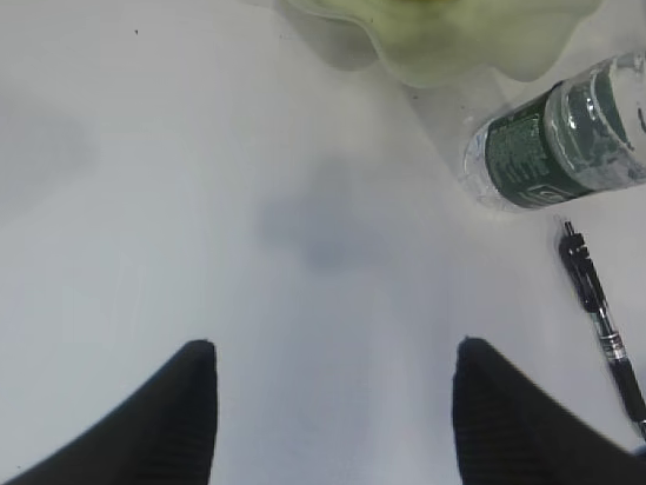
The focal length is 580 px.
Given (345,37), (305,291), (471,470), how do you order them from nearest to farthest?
(471,470)
(305,291)
(345,37)

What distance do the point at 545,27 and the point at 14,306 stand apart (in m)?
0.32

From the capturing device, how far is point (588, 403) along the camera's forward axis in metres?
0.36

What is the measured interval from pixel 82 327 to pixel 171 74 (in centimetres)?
13.7

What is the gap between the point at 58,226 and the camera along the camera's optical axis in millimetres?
283

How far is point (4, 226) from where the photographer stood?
10.85 inches

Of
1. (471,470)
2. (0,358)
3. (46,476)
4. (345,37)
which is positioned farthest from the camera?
(345,37)

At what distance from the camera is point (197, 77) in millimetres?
312

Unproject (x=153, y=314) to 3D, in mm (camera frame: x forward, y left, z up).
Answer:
(291, 85, -36)

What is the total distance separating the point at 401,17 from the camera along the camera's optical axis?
0.35 meters

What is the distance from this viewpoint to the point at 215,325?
0.984 ft

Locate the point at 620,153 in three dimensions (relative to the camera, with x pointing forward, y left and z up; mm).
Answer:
(255, -131, 39)

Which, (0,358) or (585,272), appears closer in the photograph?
(0,358)

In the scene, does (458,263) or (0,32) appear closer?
(0,32)

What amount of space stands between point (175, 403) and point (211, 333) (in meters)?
0.21

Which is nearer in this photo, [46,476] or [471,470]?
[46,476]

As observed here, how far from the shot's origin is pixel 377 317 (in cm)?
32.7

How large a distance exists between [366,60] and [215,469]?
0.790 ft

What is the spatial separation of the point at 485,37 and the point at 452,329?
0.18 meters

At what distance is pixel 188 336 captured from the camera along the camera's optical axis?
29.5 centimetres

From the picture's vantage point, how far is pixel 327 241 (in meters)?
0.32

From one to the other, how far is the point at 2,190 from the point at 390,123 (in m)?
0.21

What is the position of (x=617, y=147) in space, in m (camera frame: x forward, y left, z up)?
(0.254, -0.129, 0.042)
